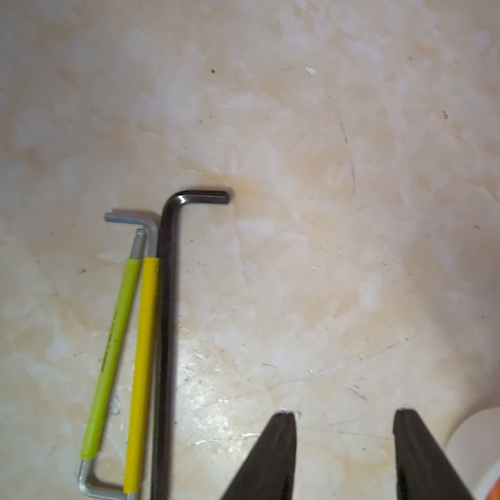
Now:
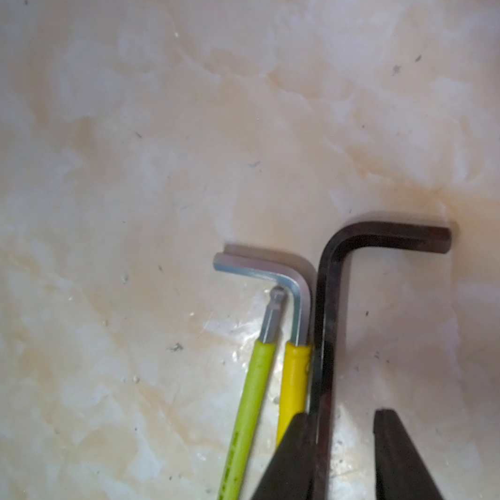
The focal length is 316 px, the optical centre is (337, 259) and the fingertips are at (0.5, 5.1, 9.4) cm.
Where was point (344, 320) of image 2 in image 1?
[179, 245]
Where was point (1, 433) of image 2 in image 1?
out of view
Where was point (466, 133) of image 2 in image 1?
[235, 149]
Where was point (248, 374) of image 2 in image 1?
[124, 276]
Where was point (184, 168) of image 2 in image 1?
[89, 171]
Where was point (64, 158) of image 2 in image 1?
[17, 168]
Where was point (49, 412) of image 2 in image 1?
out of view
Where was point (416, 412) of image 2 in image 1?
[221, 292]
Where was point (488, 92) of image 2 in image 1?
[244, 131]
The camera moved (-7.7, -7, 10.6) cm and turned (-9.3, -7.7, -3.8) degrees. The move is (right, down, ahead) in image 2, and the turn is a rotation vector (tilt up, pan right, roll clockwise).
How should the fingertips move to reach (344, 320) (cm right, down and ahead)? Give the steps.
In image 1: (179, 245)
Lens distortion: small
Corrected for the turn = (179, 245) rotated by (9.3, 7.7, 3.8) degrees = (229, 186)
Parallax in y = 186 - 320 = -134 px
Pixels from centre = 186 - 259 = -73 px
Depth = (focal length * move down - pixels from centre * move ahead) / parallax = (316 * (-7) - (-73) * 10.6) / (-134) = (-2212 - (-773.8)) / (-134) = -1438.2 / (-134) = 10.7 cm
Right of the camera: about 0.2 cm
Down from the camera: about 1.9 cm
Offset = (right, down, depth) - fingertips = (0.2, 1.9, 10.7) - (0.5, 5.1, 9.4) = (-0.3, -3.2, 1.3) cm
If I closed now, would that point be between the fingertips? no
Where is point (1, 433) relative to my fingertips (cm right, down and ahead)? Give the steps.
In image 1: out of view, so can't triangulate
Depth: about 13.4 cm
Right of the camera: about -14.3 cm
Down from the camera: about 6.9 cm
Offset = (right, down, depth) - fingertips = (-14.3, 6.9, 13.4) - (0.5, 5.1, 9.4) = (-14.8, 1.8, 4.0) cm
If I closed now, would that point be between the fingertips? no
